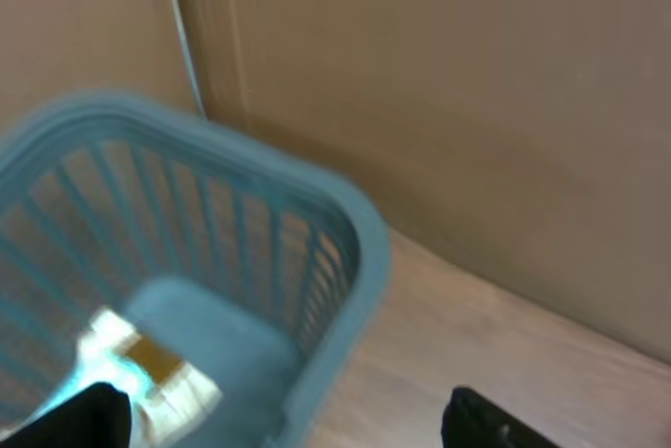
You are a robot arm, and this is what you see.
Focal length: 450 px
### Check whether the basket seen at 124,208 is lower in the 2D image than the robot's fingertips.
no

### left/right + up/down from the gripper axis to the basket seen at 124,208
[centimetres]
15.5 cm left, 8.7 cm down

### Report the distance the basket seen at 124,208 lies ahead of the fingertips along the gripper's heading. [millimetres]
345 mm

